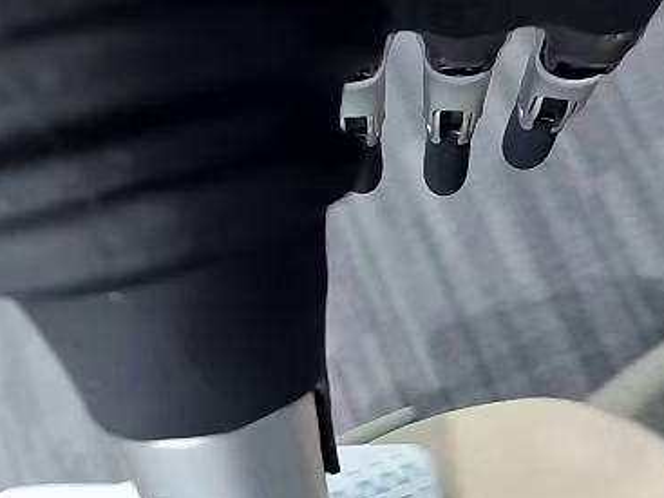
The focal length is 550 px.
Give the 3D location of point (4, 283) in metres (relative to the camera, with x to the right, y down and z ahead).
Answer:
(-0.036, 0.004, 0.062)

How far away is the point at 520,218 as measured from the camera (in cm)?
70.4

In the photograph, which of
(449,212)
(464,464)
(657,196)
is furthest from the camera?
(449,212)

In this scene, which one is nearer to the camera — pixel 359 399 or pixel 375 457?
pixel 375 457

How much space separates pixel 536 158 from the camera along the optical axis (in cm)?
18.3

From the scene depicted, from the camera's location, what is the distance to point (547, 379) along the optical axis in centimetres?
66.9

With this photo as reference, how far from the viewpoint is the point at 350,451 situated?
0.22 metres

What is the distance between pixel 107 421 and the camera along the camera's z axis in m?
0.07

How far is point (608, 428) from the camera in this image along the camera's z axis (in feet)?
0.70

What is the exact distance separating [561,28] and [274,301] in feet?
0.21

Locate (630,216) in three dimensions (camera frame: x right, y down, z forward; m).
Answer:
(0.336, -0.036, 0.617)

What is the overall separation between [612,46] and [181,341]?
0.303ft

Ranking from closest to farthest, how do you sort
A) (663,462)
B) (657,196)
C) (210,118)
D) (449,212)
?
(210,118), (663,462), (657,196), (449,212)

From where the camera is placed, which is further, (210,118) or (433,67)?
(433,67)

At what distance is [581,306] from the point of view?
646 millimetres

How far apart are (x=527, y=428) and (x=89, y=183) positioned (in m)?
0.23

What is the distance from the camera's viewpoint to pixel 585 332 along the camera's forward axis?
640 mm

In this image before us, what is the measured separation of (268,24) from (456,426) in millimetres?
240

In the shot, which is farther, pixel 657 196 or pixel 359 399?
pixel 359 399

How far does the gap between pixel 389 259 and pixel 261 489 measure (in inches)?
30.91

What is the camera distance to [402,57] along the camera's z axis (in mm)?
839

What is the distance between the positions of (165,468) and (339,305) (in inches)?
33.65

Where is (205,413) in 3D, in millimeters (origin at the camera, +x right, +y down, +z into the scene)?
(-15, 19, 63)
